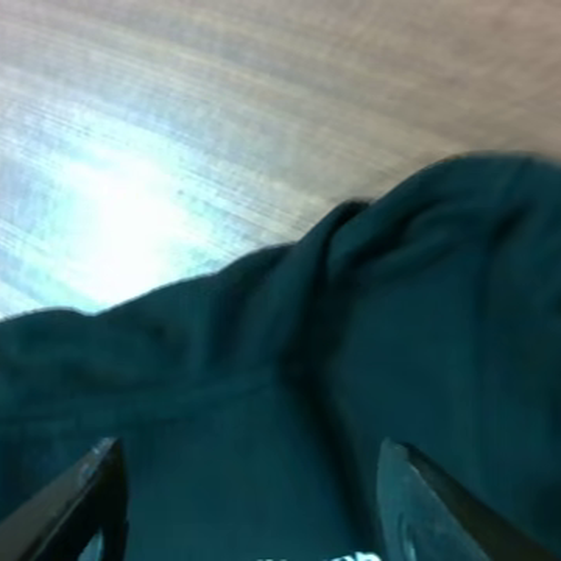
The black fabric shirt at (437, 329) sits 100 millimetres from the gripper's fingertips.
